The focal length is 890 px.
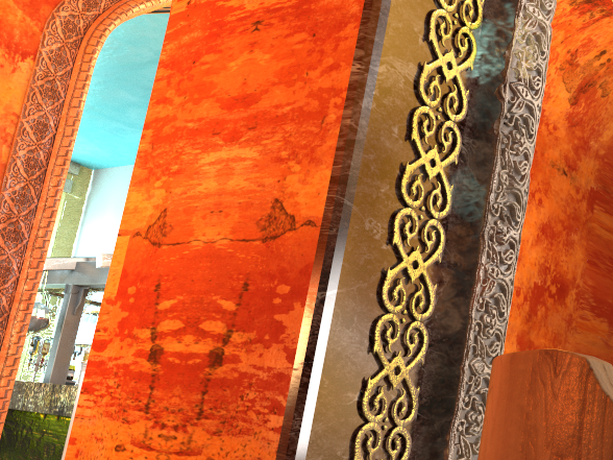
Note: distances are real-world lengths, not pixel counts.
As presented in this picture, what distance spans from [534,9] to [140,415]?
1.92 meters

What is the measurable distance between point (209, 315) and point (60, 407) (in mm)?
7535

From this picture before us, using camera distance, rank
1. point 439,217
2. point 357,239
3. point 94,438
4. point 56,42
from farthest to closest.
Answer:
point 56,42
point 94,438
point 439,217
point 357,239

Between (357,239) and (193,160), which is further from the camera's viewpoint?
(193,160)

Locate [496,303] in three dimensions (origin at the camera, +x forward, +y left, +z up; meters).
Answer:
(3.03, -0.64, -0.25)

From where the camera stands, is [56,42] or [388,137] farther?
[56,42]

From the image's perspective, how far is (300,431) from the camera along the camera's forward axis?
258 centimetres

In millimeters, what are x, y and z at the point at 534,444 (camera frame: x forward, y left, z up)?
(958, -249, -240)

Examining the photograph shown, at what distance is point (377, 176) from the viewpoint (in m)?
2.81

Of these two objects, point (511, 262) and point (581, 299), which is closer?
point (511, 262)

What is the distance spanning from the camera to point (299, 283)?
2.72 meters

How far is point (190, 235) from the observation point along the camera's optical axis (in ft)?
10.5

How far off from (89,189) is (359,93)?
12.2 m

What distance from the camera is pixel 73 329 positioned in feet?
35.7

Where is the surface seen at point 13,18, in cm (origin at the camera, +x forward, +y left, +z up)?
(559, 153, 113)

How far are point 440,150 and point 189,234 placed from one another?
2.86 ft

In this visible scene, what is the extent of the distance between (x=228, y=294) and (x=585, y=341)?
727cm

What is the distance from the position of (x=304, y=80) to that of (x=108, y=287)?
1062mm

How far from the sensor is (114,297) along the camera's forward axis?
341 centimetres

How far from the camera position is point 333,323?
8.73ft

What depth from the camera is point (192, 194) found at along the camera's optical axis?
3.25m

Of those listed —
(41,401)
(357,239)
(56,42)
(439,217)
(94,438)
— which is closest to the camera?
(357,239)

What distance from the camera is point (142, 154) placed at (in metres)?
3.56
